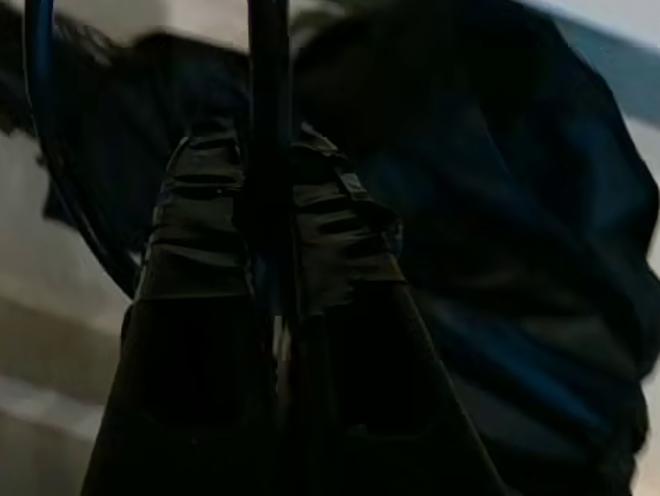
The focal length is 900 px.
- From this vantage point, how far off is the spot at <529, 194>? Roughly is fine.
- 0.25 m
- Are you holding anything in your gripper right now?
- It's too dark for me to be sure whether my gripper is holding anything, though its fingers are close together in front of a dark item.
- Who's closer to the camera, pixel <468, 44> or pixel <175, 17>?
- Pixel <468, 44>
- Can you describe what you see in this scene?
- The view is dim, with my two black gripper fingers reaching up from the bottom. Behind them is a large, dark, rumpled mass with bluish patches that looks like fabric. Paler surfaces show around its edges, and a dark curved strip runs down the left side.
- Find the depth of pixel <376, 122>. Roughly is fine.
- 0.25 m
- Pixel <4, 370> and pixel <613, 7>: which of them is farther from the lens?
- Pixel <4, 370>
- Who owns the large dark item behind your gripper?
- I can't tell who owns it from this photo.
